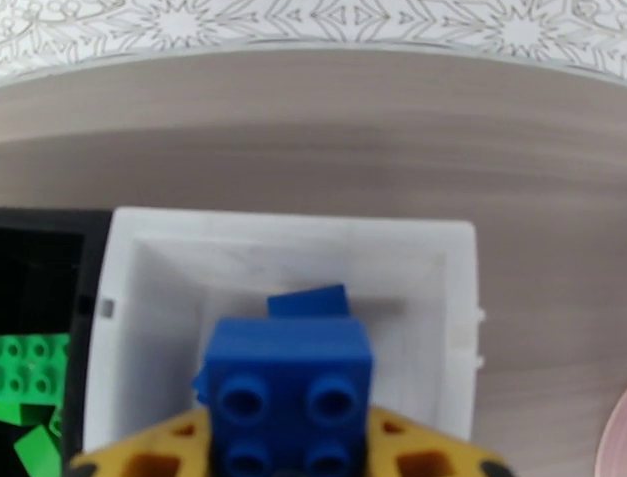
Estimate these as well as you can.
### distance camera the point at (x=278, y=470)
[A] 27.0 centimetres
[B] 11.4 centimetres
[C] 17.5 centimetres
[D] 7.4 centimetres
D

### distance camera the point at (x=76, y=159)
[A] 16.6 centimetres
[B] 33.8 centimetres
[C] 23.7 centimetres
C

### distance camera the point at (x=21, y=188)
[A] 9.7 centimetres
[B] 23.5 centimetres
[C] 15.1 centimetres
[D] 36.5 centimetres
B

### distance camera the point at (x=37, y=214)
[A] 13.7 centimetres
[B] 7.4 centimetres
A

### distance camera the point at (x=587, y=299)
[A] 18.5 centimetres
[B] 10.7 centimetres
A

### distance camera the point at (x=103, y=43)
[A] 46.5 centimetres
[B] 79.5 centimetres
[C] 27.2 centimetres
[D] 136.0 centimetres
C

